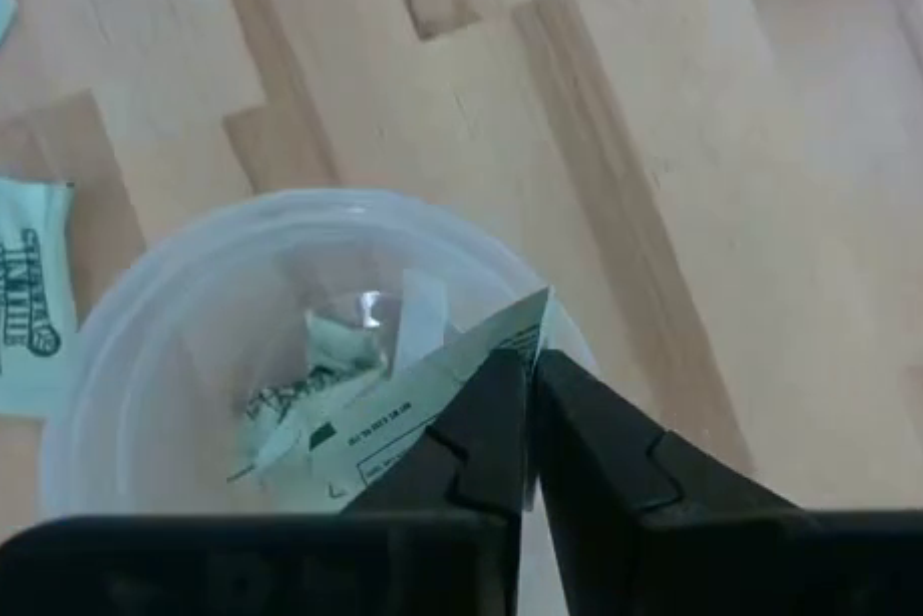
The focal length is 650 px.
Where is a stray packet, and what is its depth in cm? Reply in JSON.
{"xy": [13, 356], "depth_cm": 16.6}
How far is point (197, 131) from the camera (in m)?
0.172
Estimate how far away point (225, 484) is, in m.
0.160
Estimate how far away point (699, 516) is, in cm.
5.7
